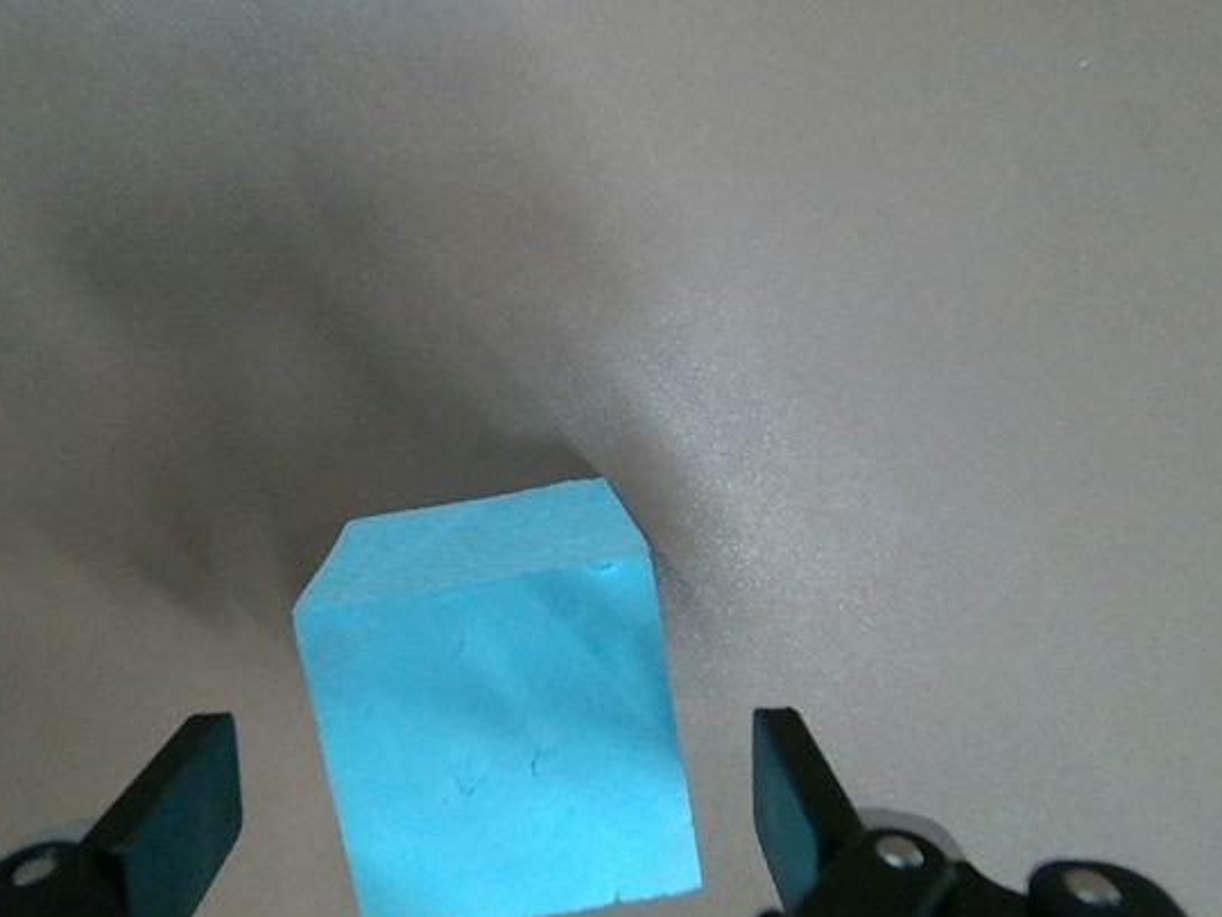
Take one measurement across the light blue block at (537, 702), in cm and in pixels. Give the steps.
Real size ≈ 5.7 cm
Edge pixels: (322, 741), (665, 680)
Size in the image = sqrt((665 - 322)^2 + (741 - 680)^2) = 348 px
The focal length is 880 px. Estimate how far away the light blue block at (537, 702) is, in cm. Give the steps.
Distance = focal length * real size / size in the image = 880 * 5.7 / 348 = 14.4 cm
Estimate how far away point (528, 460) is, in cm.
19.7
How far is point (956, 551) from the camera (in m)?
0.205
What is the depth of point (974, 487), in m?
0.204
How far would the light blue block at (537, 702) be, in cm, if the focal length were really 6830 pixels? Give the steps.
Distance = focal length * real size / size in the image = 6830 * 5.7 / 348 = 111.9 cm
